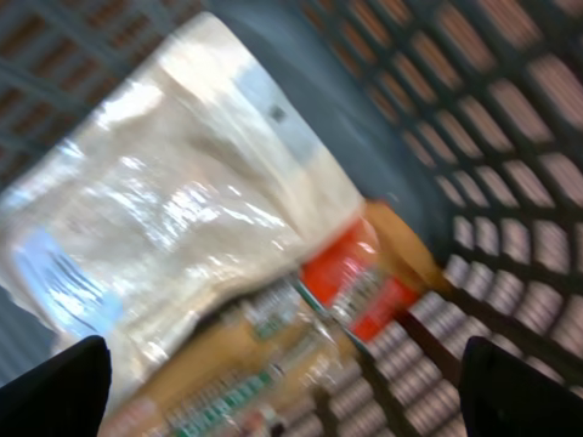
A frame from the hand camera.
From where the camera stands, is pixel (213, 346) or pixel (575, 389) closer? Reply in plain English.
Of pixel (575, 389) and pixel (213, 346), the one nearer the lens is pixel (575, 389).
From where the camera stands, is pixel (202, 387) or pixel (430, 50) closer? Reply in plain English.
Of pixel (430, 50) and pixel (202, 387), the one nearer the lens is pixel (430, 50).
Is pixel (32, 141) more distant from the camera than 10 centimeters? Answer yes or no.
Yes
I'd like the distance from the camera to pixel (304, 55). Reply in plain English.
From the lens, pixel (304, 55) is about 25.7 centimeters away.
What is the distance between the camera and pixel (3, 153)? Reply in plain English.
From the lens, pixel (3, 153) is about 22.3 centimeters away.
Pixel (202, 387) to pixel (213, 346), how far? Reply in plain English.
The vector from pixel (202, 387) to pixel (213, 346) has a length of 2.5 centimeters.
what's the real distance pixel (430, 50) to pixel (304, 55)
Reply in plain English.
The straight-line distance between pixel (430, 50) and pixel (304, 55) is 10.4 centimeters.
